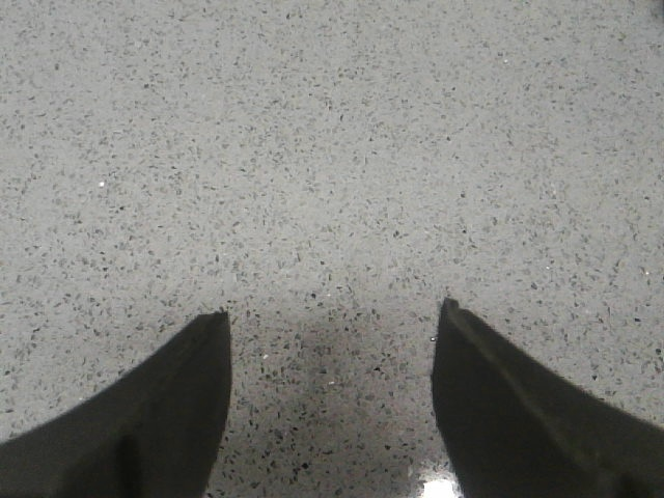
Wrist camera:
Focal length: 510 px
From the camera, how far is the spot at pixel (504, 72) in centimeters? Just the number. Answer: 28.7
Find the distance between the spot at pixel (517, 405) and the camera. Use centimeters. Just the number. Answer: 8.0
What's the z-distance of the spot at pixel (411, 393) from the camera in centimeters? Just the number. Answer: 21.8
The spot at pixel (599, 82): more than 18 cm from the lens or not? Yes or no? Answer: yes
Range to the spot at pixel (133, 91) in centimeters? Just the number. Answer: 26.7
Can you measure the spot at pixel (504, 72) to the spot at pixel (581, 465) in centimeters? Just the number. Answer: 26.0
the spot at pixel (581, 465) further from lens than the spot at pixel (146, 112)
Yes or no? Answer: no
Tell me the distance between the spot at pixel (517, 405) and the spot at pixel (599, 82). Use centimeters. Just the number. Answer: 26.5
